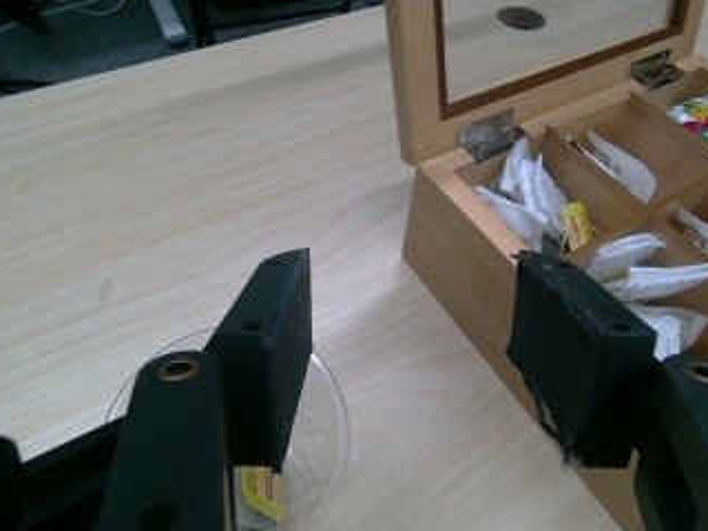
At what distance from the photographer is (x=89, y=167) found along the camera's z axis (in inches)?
13.45

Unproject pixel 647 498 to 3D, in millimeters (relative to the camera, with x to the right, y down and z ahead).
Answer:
(43, 34, 68)

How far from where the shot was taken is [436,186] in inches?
9.07

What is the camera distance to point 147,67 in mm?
415

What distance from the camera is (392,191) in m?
0.331

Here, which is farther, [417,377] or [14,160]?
[14,160]

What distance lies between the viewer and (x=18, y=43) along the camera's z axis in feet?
5.210

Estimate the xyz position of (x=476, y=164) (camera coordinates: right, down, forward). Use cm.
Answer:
(6.3, -5.1, 24.2)

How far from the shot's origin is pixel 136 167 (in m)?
0.341

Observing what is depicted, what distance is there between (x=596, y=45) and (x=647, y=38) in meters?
0.043

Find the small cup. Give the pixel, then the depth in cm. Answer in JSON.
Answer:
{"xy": [330, 410], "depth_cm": 23.9}

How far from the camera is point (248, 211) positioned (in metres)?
0.318

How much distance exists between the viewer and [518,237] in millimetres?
210

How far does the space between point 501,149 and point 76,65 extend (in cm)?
167.7

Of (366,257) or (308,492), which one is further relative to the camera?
(366,257)

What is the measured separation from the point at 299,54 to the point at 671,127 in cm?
30.7

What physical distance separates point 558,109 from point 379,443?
0.207 m

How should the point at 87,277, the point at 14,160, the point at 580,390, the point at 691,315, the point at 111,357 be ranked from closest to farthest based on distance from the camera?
the point at 580,390, the point at 691,315, the point at 111,357, the point at 87,277, the point at 14,160
